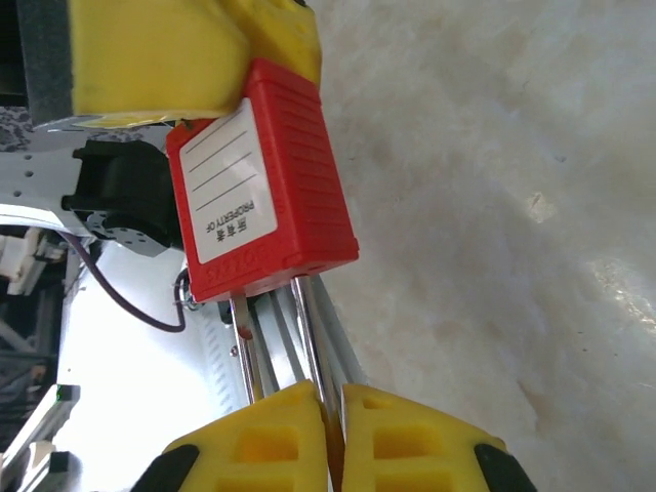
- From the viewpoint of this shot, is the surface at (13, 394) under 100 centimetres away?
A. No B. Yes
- A
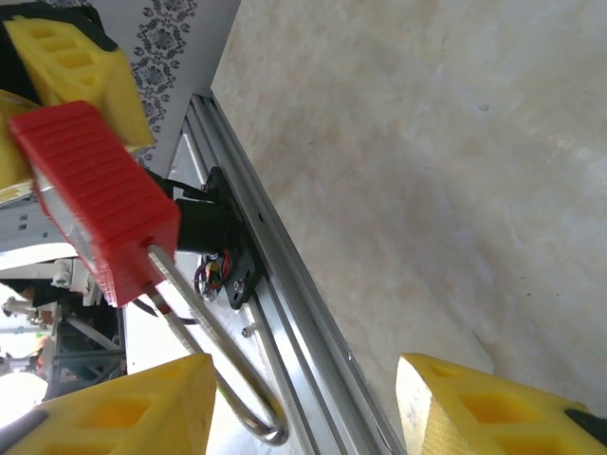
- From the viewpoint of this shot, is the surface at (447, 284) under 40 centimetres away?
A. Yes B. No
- A
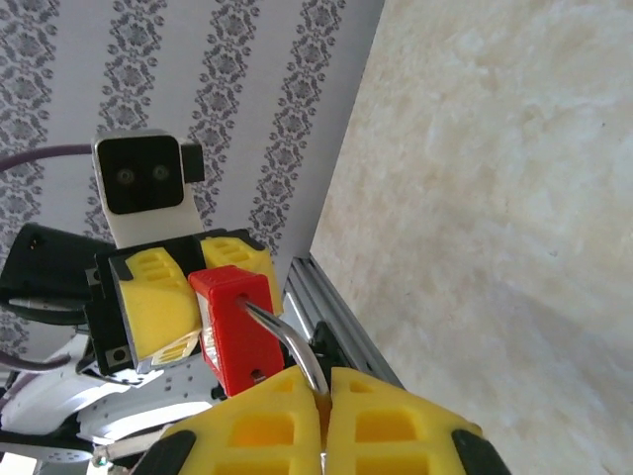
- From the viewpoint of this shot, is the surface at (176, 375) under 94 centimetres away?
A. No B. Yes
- B
